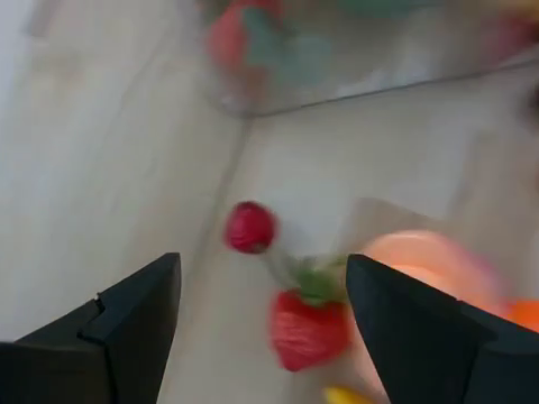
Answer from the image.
Q1. Would shifting the peach-coloured fruit at pixel <421, 269> a little to the left in the picture bring it closer to the strawberry at pixel <302, 329> there?
A1. Yes.

Q2. From the viewpoint of someone facing the lens, which side is the strawberry at pixel <302, 329> on when compared to the peach-coloured fruit at pixel <421, 269>, left or right?
A2. Right.

